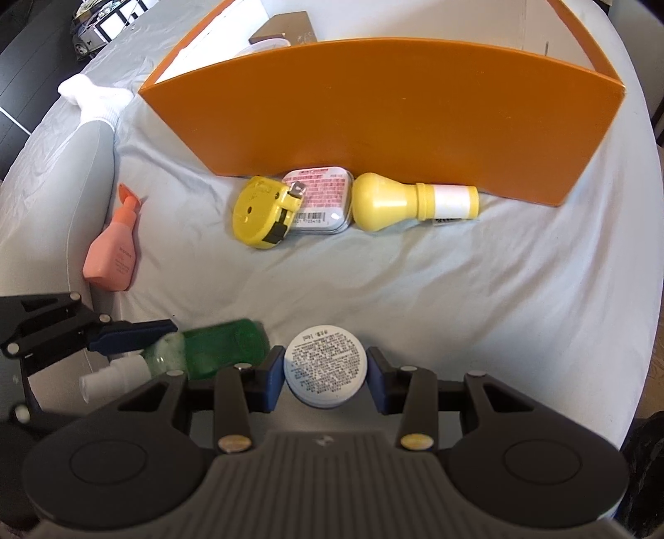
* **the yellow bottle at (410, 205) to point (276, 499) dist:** 16.7cm.
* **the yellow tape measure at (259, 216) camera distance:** 19.6cm.
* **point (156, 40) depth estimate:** 51.0cm.
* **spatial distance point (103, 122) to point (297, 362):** 51.4cm.
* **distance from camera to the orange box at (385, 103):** 13.6cm.
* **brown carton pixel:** (286, 25)
